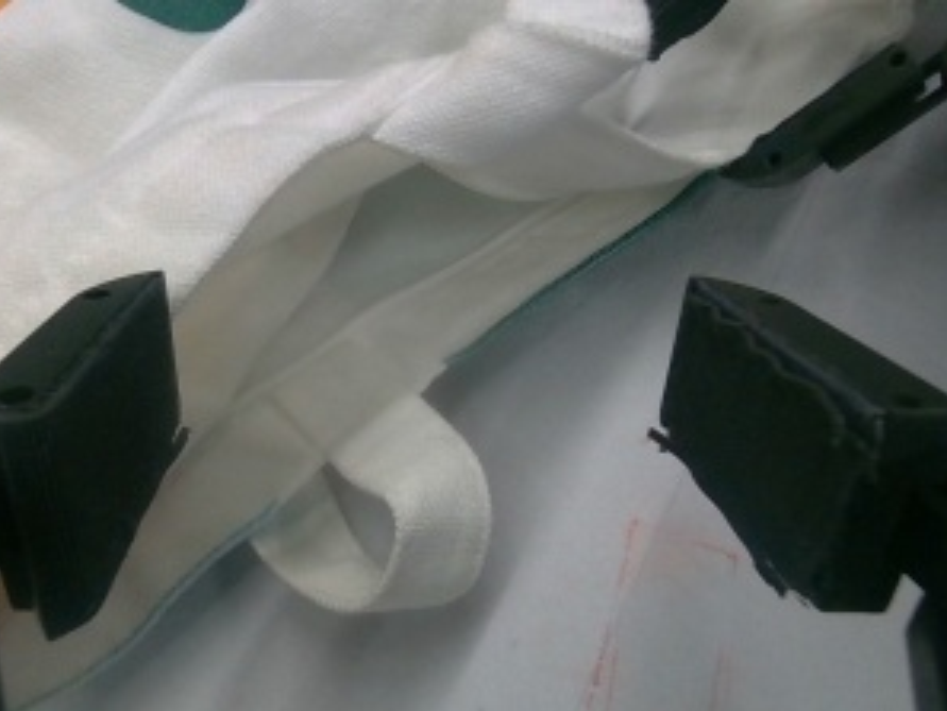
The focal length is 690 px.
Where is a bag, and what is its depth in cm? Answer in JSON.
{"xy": [365, 164], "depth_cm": 12.6}
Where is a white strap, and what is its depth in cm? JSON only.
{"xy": [406, 460], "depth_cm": 13.4}
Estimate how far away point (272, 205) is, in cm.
11.8
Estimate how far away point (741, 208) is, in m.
0.206
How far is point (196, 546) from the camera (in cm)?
13.9
